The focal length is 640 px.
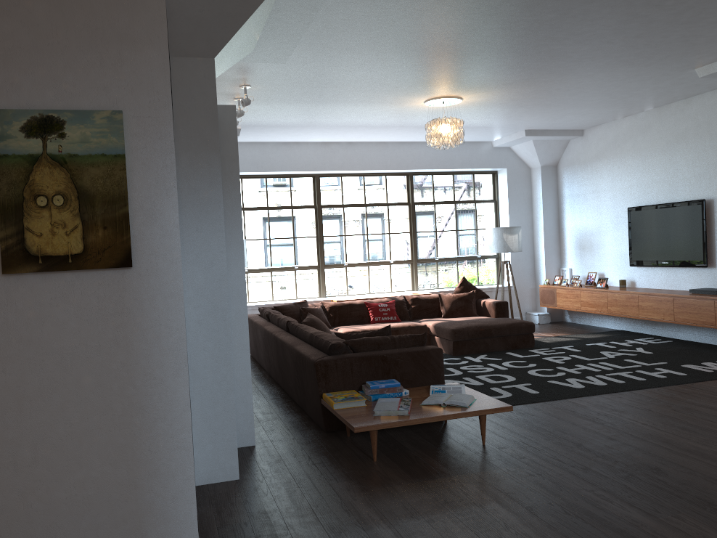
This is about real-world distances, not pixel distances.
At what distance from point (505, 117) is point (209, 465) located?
6.29 meters

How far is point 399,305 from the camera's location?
9014mm

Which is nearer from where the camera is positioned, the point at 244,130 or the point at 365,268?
the point at 244,130

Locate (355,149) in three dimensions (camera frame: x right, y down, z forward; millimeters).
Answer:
(-39, -1818, 9833)

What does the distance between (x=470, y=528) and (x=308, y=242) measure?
23.7ft

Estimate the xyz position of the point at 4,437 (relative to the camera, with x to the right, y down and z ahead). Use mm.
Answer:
(-1313, 625, 2380)

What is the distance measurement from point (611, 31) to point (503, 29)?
0.93 meters

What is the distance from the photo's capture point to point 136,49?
2495 millimetres

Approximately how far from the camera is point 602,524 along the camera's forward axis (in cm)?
305

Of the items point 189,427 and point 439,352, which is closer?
point 189,427

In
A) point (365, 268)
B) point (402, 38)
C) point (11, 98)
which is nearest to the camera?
point (11, 98)

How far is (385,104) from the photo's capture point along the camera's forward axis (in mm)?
7375

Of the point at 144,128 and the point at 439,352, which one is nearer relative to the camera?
the point at 144,128

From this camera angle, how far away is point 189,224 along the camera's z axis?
380 centimetres

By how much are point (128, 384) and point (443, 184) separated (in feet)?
28.5

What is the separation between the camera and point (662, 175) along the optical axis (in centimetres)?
836

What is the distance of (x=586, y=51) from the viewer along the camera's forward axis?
223 inches

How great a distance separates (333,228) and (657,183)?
4.64m

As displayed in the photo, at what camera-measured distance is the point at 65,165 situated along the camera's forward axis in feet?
7.87

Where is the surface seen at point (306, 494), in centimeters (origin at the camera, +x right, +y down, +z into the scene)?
(-29, 127, 361)

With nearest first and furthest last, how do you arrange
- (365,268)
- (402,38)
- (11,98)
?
(11,98) < (402,38) < (365,268)

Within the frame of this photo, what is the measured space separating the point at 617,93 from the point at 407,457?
530cm

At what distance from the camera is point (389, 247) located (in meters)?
10.4
